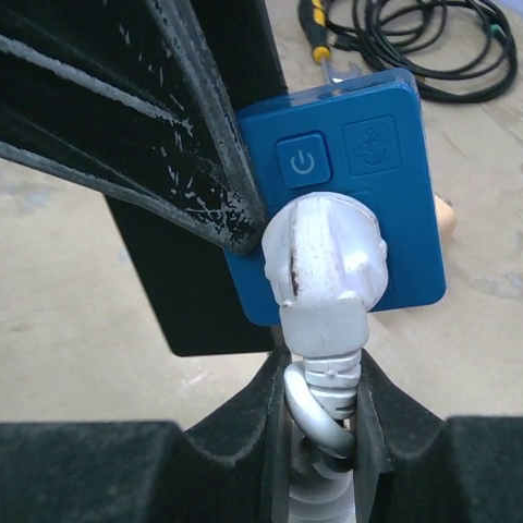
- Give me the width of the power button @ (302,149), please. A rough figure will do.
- 12 mm
